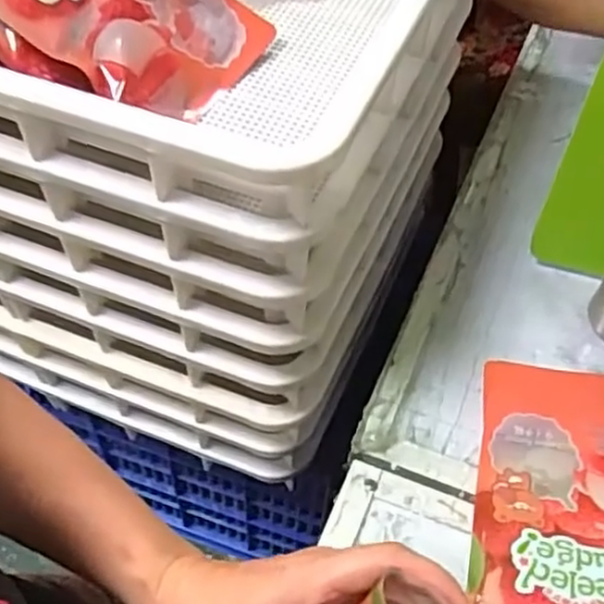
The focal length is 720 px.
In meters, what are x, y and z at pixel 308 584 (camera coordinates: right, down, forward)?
(0.003, 0.133, 0.334)

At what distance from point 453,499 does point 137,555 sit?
0.29 meters

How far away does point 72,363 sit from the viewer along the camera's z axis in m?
0.76

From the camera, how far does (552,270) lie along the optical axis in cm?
72.9

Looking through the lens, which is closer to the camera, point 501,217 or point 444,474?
point 444,474

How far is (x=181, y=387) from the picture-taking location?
69.6 cm

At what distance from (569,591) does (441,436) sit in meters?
0.16

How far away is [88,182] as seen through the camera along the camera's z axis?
0.52 metres

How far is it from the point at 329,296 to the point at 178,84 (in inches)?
7.71

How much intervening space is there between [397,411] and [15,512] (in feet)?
1.07

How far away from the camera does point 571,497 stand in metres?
0.56

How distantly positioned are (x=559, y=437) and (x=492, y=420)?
0.06 metres

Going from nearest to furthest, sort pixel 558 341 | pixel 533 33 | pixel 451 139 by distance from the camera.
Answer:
pixel 558 341, pixel 533 33, pixel 451 139

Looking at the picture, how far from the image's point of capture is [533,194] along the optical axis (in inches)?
31.09

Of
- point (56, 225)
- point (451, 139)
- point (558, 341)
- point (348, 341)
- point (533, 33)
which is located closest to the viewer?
point (56, 225)

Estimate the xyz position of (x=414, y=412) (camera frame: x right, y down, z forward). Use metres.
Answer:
(0.098, 0.097, 0.623)

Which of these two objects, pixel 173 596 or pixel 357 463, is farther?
pixel 357 463

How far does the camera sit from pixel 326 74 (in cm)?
56.0

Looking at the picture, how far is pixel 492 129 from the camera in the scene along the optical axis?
2.870 feet

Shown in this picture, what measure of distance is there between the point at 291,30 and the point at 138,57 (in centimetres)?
14.3

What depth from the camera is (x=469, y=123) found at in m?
1.08

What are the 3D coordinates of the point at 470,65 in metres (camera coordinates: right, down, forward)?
(0.233, -0.325, 1.028)

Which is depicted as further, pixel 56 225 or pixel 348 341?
pixel 348 341
